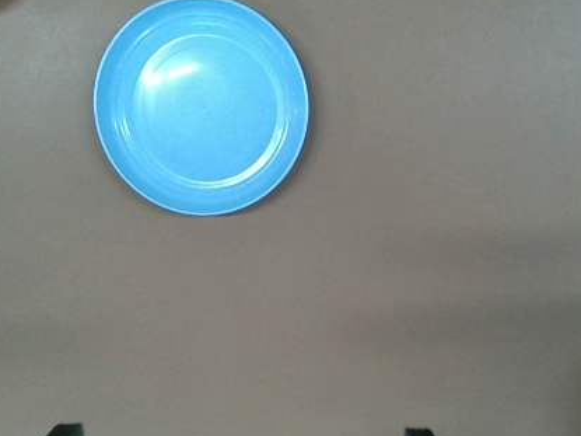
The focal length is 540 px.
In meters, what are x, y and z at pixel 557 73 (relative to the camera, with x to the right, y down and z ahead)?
(0.254, -0.136, 0.520)

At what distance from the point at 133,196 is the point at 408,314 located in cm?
30.4

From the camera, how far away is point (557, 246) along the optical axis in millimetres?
549

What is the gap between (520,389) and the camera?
0.575 metres

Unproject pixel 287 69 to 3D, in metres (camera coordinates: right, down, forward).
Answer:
(-0.003, -0.136, 0.506)

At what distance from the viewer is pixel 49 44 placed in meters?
0.516

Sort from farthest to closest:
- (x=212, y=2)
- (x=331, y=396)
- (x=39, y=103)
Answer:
(x=331, y=396), (x=39, y=103), (x=212, y=2)

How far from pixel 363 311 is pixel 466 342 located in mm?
116

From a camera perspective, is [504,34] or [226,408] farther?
[226,408]

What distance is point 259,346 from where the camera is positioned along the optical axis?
566mm

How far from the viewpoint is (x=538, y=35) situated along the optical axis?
1.689 ft

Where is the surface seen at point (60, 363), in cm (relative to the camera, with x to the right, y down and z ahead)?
(-24.7, 15.7, 57.0)

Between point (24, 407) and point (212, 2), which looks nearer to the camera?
point (212, 2)

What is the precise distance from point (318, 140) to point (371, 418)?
0.303m

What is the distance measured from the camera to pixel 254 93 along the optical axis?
515 mm

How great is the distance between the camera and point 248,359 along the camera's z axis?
569 millimetres

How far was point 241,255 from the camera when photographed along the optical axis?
55.0 cm

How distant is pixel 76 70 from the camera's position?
520mm

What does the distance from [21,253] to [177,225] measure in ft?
0.540

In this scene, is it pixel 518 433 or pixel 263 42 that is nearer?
pixel 263 42

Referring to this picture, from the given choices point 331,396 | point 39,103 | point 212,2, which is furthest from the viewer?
point 331,396

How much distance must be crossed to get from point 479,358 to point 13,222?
19.82 inches

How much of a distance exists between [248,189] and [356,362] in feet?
0.708
